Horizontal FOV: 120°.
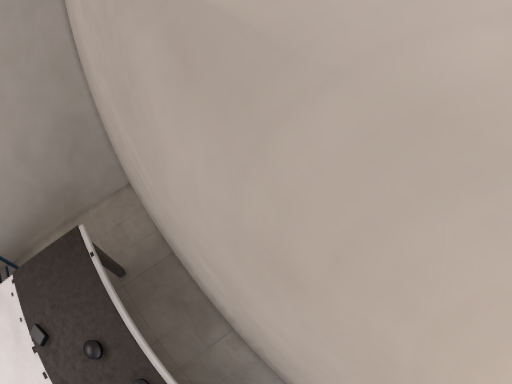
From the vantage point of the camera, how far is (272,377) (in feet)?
5.374

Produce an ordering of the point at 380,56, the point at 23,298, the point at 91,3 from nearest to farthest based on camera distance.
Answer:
the point at 380,56, the point at 91,3, the point at 23,298

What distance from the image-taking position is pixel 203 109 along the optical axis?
0.588ft

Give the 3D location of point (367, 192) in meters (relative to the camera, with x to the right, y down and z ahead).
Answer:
(0.049, 0.000, 0.099)

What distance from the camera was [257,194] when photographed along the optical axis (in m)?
0.183

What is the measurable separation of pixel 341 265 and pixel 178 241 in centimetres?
97.0

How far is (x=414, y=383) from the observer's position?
5.40 inches

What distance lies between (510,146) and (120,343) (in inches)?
63.10

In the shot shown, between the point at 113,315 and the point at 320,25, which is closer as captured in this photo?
the point at 320,25

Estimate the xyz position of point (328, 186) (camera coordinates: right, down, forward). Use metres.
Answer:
(0.036, -0.003, 0.118)

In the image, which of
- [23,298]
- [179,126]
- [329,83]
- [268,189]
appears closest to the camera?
[329,83]

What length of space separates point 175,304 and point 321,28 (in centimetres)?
223.6

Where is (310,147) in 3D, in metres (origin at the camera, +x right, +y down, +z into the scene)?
(0.026, -0.021, 0.113)

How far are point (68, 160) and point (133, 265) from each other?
1.158 metres

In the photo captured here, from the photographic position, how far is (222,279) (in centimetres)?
57.9

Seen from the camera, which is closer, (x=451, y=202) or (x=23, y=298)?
(x=451, y=202)

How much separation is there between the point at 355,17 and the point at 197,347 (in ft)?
7.253

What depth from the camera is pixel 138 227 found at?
2.270 metres

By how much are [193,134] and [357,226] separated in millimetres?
169

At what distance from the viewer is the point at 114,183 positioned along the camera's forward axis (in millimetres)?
2384

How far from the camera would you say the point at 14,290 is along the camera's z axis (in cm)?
105.8

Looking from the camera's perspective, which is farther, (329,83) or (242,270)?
(242,270)

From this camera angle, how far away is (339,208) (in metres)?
0.119
